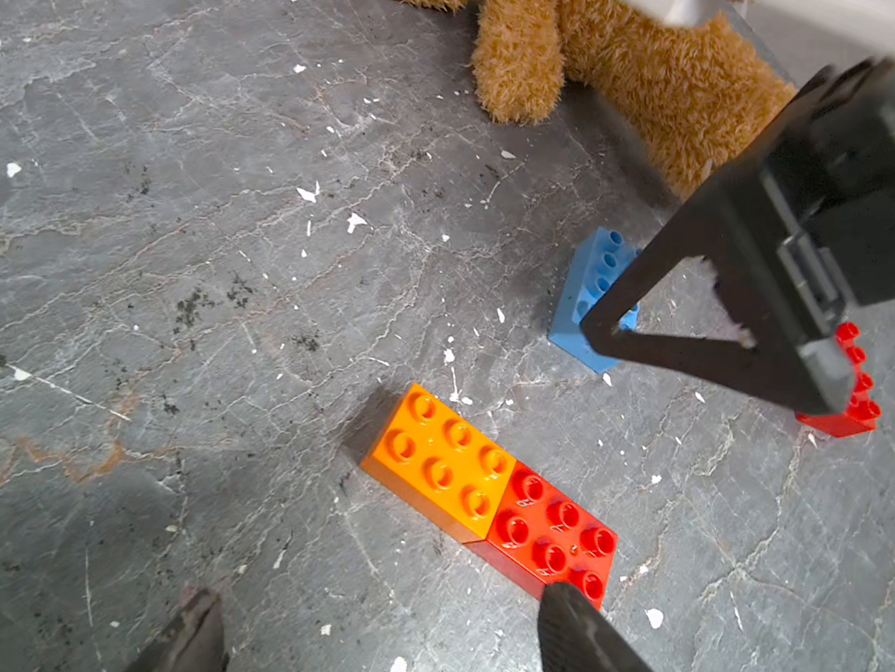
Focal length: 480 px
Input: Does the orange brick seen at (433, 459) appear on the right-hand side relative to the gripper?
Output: yes
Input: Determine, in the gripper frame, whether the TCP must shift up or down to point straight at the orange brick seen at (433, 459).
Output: down
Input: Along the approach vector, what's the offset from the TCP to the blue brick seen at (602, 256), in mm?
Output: 169 mm
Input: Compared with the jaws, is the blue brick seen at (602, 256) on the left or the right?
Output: right
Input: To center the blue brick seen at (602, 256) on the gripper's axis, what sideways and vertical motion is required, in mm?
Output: right: 107 mm, up: 21 mm
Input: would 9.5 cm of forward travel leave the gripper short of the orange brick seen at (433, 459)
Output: no
